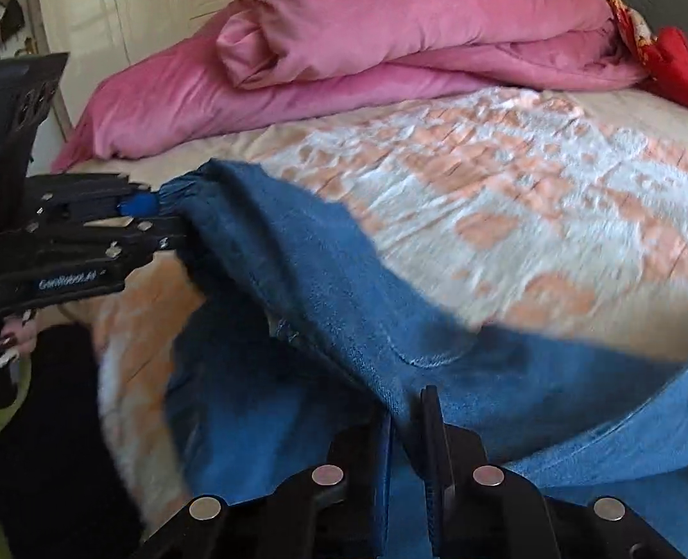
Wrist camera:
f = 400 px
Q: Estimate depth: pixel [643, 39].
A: 0.663 metres, roughly.
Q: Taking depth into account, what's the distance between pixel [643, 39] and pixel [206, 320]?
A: They're about 1.155 metres apart.
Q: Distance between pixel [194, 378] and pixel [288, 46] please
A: They're about 0.421 metres apart.
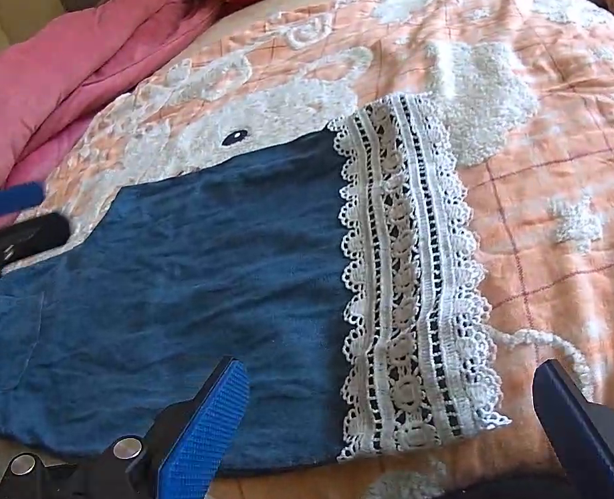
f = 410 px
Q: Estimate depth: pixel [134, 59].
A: 0.878 metres, roughly.
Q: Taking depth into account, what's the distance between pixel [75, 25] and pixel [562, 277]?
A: They're about 1.045 metres apart.
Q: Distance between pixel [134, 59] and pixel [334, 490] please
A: They're about 1.018 metres apart.
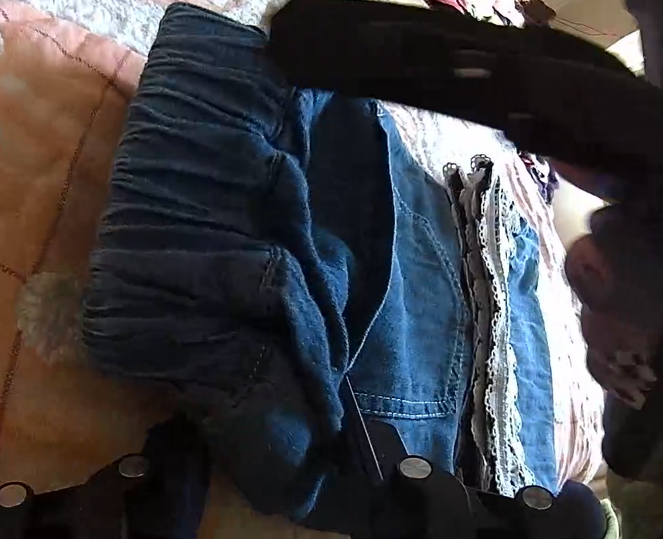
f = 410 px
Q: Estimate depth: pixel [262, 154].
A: 0.087 metres, roughly.
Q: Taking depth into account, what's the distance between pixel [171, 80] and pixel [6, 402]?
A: They're about 0.084 metres apart.
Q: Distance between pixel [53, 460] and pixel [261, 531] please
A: They're about 0.070 metres apart.
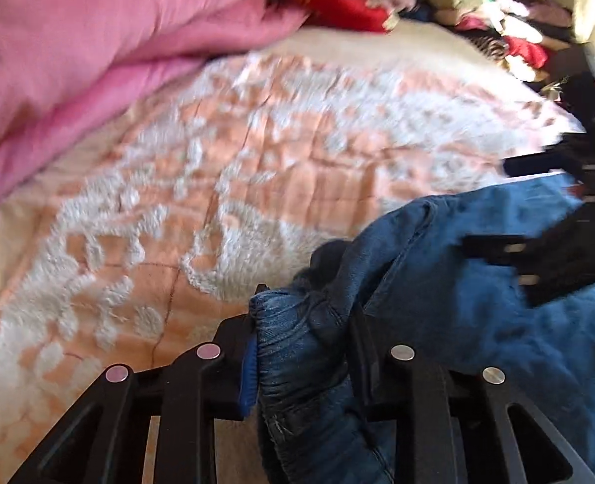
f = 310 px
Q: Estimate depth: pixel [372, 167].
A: 0.249 metres, roughly.
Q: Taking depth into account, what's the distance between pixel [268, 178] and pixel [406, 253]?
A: They're about 0.122 metres apart.
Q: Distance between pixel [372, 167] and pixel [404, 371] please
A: They're about 0.209 metres apart.
